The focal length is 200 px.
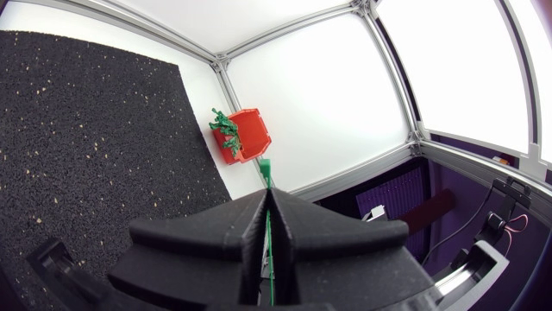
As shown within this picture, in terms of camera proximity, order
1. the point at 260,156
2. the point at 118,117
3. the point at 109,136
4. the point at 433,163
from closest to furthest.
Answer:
the point at 109,136 < the point at 118,117 < the point at 260,156 < the point at 433,163

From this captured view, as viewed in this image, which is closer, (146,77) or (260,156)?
(146,77)

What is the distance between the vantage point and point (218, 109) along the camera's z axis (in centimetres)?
71.5

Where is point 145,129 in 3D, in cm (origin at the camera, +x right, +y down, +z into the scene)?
(-22.2, -2.1, 30.4)

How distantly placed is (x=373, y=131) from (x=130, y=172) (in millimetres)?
896

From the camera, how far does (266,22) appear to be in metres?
0.707

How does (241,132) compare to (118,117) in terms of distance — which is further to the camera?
(241,132)

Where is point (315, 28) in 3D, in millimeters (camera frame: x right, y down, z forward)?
(215, -514, 768)

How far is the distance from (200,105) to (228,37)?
1.120ft

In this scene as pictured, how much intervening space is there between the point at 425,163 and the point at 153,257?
10.614 feet

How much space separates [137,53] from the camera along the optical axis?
32.8 centimetres

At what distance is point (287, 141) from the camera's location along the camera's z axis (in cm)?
87.3

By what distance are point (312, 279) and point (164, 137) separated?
0.387 m

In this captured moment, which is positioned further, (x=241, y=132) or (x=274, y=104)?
(x=274, y=104)

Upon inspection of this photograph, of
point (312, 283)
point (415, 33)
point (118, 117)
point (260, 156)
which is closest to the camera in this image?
point (312, 283)

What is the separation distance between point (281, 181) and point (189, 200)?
60.1 centimetres

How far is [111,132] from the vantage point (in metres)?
0.227

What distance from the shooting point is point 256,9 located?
1.918 ft

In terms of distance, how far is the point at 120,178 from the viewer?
21.7 centimetres

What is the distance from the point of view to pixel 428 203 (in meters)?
1.883

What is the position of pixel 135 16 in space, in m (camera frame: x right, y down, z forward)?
(-0.307, -0.288, 0.307)

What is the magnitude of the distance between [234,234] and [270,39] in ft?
2.928

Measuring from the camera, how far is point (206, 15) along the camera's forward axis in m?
0.504
